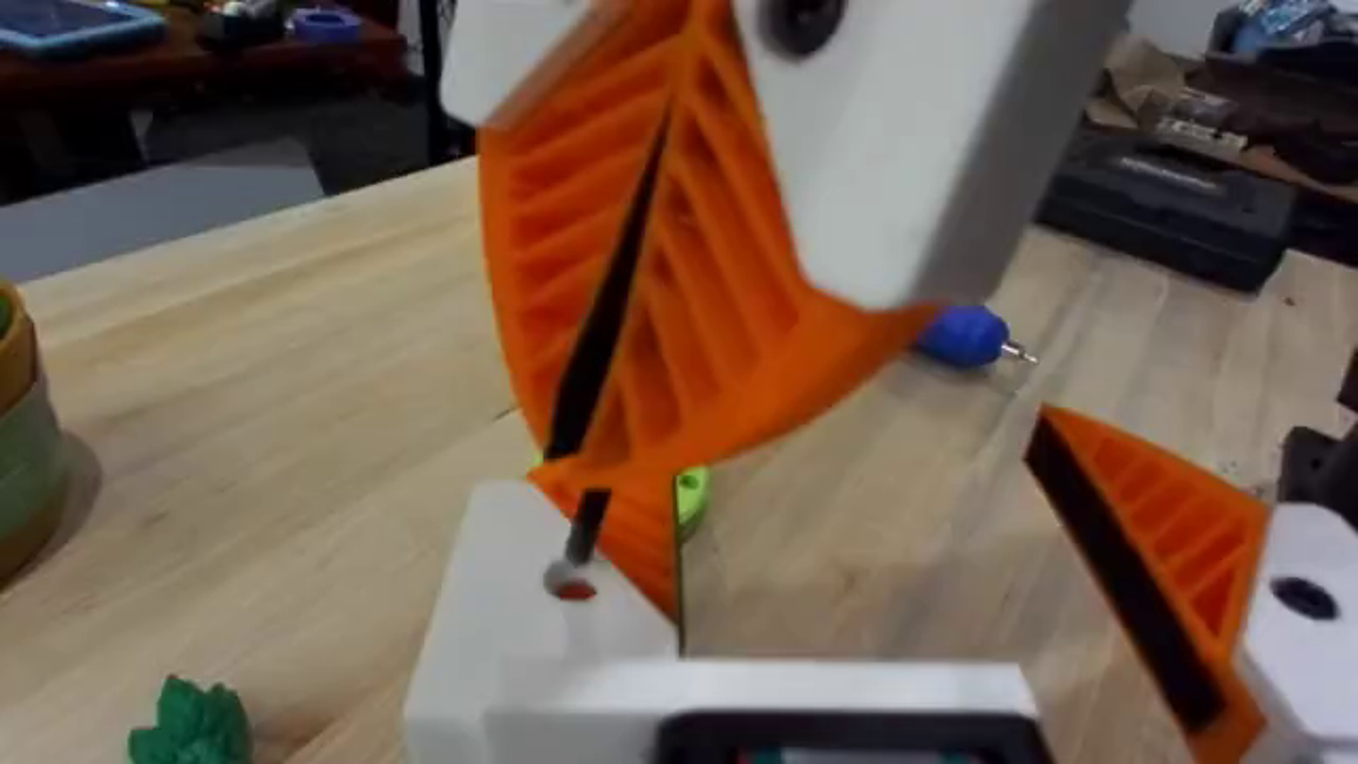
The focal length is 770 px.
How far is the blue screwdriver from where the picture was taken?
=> Approximately 51.7 centimeters.
